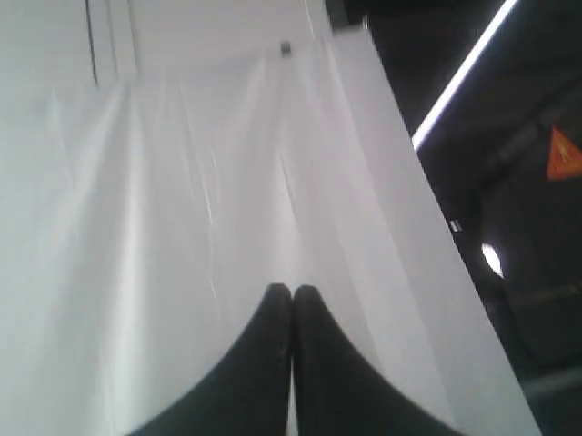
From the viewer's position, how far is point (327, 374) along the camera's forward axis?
0.07m

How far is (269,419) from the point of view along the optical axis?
6.2 centimetres

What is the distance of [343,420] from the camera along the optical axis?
0.06 meters

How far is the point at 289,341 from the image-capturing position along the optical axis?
0.296 feet

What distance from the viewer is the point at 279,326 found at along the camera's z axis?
0.09 meters

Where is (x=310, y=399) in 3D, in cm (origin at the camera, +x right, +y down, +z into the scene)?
(0.3, 3.1, 7.1)

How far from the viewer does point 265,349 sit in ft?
0.27

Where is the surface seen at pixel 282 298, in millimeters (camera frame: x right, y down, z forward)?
(-2, 24, 109)

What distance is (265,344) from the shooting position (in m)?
0.09

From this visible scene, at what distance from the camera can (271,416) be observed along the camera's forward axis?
63 millimetres

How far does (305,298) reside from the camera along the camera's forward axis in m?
0.11

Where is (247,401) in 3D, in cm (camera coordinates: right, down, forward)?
(-0.6, 3.0, 6.7)
